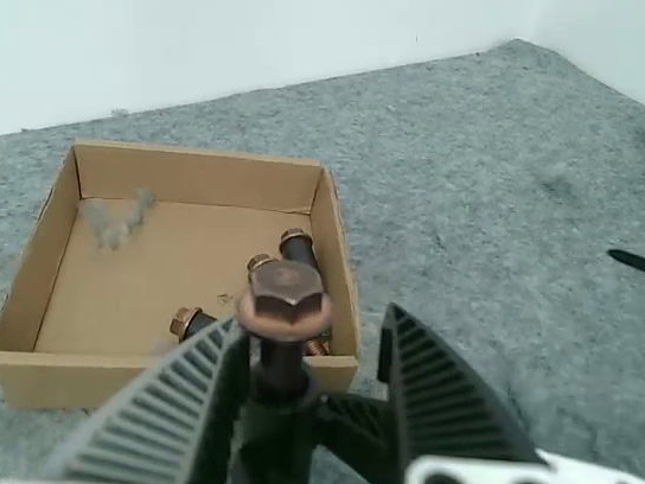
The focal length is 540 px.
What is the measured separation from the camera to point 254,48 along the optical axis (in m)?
0.530

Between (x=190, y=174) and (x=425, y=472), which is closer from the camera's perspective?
(x=425, y=472)

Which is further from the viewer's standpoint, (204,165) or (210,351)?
(204,165)

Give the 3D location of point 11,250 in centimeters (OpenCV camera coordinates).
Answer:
(-20.3, 0.6, 34.5)

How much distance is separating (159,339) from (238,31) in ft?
1.061

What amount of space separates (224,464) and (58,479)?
34mm

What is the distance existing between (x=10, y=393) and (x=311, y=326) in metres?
0.202

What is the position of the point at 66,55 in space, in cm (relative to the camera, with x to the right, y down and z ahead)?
(-20.9, -15.3, 43.2)

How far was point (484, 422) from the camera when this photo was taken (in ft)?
0.287

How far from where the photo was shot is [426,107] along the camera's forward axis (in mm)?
545

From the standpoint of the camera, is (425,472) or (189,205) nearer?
(425,472)

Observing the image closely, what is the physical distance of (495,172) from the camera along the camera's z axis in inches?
19.35

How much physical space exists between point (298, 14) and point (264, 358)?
47.9 centimetres

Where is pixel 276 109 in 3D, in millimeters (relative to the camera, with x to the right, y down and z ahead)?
(-43, -125, 507)

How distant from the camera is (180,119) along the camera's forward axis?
47.4 cm

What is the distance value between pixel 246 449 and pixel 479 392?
6.6cm

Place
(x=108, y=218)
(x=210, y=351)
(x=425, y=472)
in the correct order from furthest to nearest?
(x=108, y=218) → (x=210, y=351) → (x=425, y=472)

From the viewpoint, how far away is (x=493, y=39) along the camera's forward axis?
0.712 meters

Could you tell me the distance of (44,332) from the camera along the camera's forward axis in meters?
0.299

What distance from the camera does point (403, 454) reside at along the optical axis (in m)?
0.080

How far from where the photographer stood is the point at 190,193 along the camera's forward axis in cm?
37.8

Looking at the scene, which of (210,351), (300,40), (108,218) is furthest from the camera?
(300,40)

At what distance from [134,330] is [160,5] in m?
0.286
